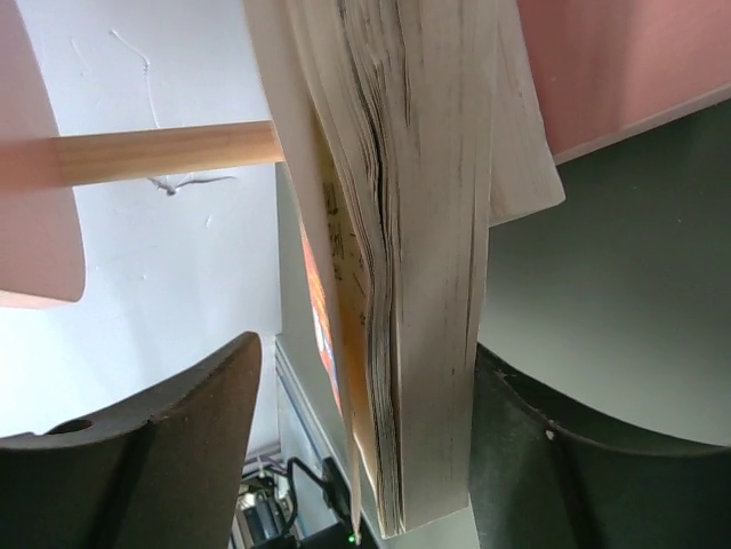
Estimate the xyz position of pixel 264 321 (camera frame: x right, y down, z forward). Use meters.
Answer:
(-0.147, 0.063, 0.653)

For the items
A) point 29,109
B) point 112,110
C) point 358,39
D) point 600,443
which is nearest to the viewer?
point 600,443

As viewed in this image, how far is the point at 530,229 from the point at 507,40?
79 millimetres

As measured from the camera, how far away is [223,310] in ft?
2.00

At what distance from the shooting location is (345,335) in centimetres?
12.1

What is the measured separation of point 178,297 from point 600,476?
22.67 inches

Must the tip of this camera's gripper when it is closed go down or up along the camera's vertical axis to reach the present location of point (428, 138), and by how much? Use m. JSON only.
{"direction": "up", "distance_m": 0.051}

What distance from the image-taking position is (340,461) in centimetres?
51.5

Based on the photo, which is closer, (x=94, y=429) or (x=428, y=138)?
(x=94, y=429)

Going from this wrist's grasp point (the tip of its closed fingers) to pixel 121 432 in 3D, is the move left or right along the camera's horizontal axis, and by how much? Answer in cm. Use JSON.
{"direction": "left", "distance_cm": 3.3}

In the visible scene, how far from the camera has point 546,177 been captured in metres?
0.13

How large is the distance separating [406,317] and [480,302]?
0.064 feet

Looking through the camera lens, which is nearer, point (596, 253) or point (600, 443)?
point (600, 443)

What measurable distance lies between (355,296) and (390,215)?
2.4 centimetres

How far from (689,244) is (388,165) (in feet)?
0.31

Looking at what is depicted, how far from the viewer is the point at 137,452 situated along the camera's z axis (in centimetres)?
6.5

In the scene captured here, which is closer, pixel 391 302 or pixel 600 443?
pixel 600 443

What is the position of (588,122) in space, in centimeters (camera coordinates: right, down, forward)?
(6.1, -4.2, 12.1)

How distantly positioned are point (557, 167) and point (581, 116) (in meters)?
0.04

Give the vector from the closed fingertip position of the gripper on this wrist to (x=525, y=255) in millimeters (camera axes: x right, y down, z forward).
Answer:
(71, -30, 39)

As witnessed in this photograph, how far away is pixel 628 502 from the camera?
5.3 centimetres

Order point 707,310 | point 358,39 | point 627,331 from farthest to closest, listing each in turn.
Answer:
point 627,331 > point 707,310 > point 358,39

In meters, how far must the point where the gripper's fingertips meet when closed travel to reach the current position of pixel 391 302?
0.04

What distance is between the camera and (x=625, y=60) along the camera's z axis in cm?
10.8

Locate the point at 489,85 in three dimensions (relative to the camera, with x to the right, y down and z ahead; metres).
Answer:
(0.027, -0.043, 0.099)

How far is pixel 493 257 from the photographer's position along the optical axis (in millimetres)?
206

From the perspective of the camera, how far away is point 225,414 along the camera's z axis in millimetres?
106
